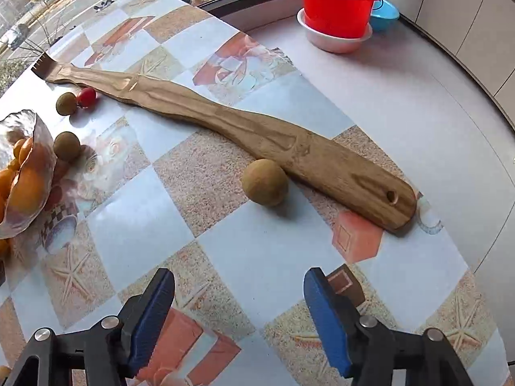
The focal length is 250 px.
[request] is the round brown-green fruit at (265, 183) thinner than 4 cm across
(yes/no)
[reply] yes
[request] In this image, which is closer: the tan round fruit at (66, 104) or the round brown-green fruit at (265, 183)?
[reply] round brown-green fruit
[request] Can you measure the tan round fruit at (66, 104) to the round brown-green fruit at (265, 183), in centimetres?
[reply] 21.5
